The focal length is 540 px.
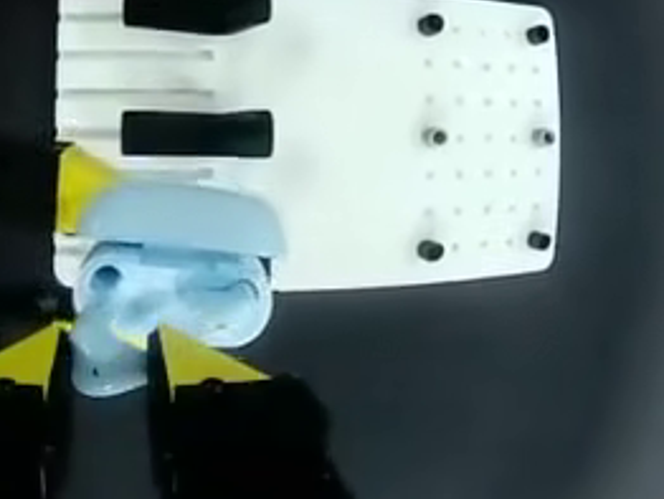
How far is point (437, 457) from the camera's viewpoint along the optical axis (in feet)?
1.114

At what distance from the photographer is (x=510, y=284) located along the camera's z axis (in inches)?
12.94

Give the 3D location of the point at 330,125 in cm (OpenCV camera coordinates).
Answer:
(0.0, -6.2, 27.1)

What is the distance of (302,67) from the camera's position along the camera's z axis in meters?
0.262

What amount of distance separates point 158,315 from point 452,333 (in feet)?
0.760

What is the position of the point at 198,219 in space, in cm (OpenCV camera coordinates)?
(-2.8, -0.6, 11.2)

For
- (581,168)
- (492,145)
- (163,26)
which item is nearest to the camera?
(163,26)

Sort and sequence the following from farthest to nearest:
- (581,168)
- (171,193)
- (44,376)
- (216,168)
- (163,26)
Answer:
(581,168)
(216,168)
(163,26)
(171,193)
(44,376)

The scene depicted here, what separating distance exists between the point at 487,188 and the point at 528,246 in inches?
1.97

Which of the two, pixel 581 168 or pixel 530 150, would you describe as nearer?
pixel 530 150

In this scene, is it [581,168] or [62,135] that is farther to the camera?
[581,168]

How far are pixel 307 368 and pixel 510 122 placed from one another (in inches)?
7.11

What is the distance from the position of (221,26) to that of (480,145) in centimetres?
16.1

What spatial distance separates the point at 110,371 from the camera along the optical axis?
0.341ft

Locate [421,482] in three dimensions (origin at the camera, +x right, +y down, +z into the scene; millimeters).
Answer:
(73, 157, 341)

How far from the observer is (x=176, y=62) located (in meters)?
0.243

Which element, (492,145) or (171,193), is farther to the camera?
(492,145)

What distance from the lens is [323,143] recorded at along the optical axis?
27.2 centimetres

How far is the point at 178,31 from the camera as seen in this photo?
0.748ft

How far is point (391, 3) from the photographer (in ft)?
0.892

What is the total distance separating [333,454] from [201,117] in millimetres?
213

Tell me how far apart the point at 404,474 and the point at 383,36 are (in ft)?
0.873

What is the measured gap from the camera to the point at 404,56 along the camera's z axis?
0.278 meters
